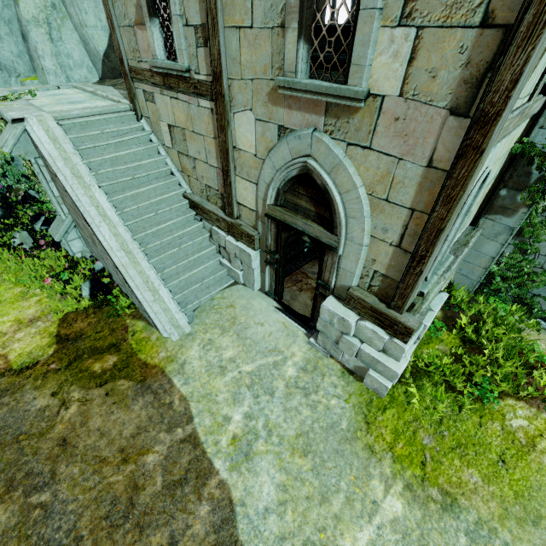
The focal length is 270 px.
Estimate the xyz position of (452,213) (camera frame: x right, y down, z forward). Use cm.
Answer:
(214, -71, 325)

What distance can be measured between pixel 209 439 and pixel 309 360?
8.07ft

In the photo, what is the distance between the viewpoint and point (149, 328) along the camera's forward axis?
6.57m

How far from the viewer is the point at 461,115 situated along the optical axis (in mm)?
2859

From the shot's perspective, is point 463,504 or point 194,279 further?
point 194,279

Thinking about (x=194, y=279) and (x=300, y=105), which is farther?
(x=194, y=279)

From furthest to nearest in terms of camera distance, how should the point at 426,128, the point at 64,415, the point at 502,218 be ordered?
the point at 502,218
the point at 64,415
the point at 426,128

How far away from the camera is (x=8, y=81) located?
11195 millimetres

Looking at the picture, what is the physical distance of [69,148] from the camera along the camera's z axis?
6.43 meters

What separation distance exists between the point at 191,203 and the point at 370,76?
5.51 meters

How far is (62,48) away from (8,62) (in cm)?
275

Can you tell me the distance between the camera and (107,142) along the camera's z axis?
7.06m

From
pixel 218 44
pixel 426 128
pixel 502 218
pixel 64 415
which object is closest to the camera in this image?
pixel 426 128

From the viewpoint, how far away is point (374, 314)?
4719mm

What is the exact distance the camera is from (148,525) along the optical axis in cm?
396

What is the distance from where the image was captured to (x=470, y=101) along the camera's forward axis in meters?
2.76

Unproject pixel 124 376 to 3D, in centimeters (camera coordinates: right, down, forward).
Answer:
(-308, 214, 564)

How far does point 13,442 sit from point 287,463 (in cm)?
474

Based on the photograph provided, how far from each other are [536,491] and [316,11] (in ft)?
25.0

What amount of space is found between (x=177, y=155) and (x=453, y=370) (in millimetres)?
8222

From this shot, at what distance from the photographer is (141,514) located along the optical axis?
404 cm

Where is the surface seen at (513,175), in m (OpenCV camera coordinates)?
(5.07, -2.06, 5.76)
